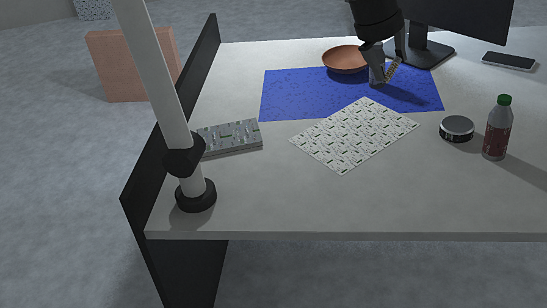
Tell me the distance between the bottle at pixel (498, 129) and the spot at (154, 88). Roughly is fine.

0.8 m

Does the bottle at pixel (498, 129) fall at a range of less than 0.7 m from the camera? Yes or no?

no

Range to the spot at (137, 47)? Roughly is fine.

0.9 m

how far away is the can at pixel (456, 129) from the camera in this shot
Roughly is fine.

1.3 m

Can you tell me which is farther away, the battery at pixel (392, 69) or the spot at (169, 291)?

the spot at (169, 291)

